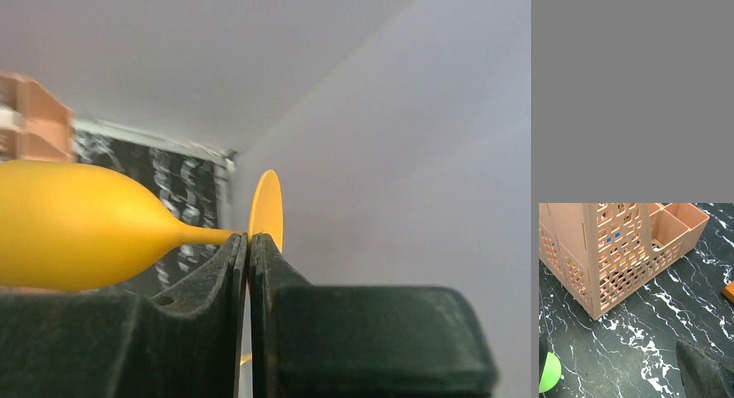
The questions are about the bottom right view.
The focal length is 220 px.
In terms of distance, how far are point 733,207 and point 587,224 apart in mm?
565

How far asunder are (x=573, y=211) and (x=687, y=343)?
18.0cm

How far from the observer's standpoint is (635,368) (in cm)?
39.2

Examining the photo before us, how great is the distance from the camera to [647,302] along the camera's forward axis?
46.6cm

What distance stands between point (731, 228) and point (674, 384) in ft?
1.456

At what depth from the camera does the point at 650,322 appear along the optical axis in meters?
0.443

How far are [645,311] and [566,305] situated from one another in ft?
0.537

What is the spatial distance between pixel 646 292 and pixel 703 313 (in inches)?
4.96

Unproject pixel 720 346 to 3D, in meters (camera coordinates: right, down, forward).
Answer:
(0.163, 0.090, 0.437)

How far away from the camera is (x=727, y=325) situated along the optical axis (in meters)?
0.462

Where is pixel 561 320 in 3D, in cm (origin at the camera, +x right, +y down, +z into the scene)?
(-14.9, 4.1, 41.9)

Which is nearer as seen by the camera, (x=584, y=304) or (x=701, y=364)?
(x=701, y=364)

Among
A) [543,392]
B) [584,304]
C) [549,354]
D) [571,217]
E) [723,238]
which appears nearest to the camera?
[571,217]

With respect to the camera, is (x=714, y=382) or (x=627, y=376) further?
(x=627, y=376)

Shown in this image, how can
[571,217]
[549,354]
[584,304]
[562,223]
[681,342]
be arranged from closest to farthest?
[681,342]
[571,217]
[562,223]
[549,354]
[584,304]

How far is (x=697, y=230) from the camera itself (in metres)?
0.490

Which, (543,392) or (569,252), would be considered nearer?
(569,252)

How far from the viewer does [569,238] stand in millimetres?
281

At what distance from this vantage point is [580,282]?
35.6 centimetres

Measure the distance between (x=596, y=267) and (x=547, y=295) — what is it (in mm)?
197

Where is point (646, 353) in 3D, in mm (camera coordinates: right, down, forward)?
(19, 99, 409)

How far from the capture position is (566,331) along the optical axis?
0.409 meters

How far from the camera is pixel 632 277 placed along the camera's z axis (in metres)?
0.420
